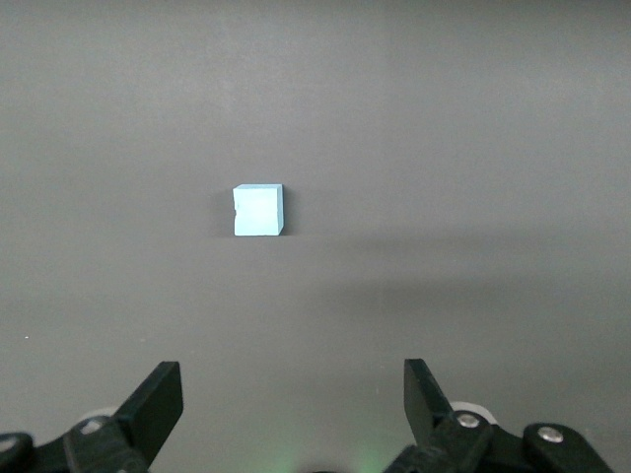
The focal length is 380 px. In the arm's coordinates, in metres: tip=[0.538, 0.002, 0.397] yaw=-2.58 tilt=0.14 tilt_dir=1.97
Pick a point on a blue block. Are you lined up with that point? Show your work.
Blue block: at (257, 201)
Spot straight below the gripper: (317, 222)
Offset right in the image ≈ -0.074 m
Offset up in the image ≈ 0.040 m
Image right, in the arm's axes = (cos(yaw), sin(yaw)) = (cos(-2.58), sin(-2.58)) = (-0.846, -0.533)
Image up, in the arm's axes = (-sin(yaw), cos(yaw)) = (0.533, -0.846)
Move = offset right × image right + offset up × image up = -0.074 × (-0.846, -0.533) + 0.040 × (0.533, -0.846) = (0.084, 0.006) m
Goal = tip + move = (0.538, 0.002) + (0.084, 0.006) = (0.622, 0.008) m
Length of the move = √(0.084² + 0.006²) = 0.084 m
Lined up (within 0.02 m)? 0.084 ≥ 0.02, so no
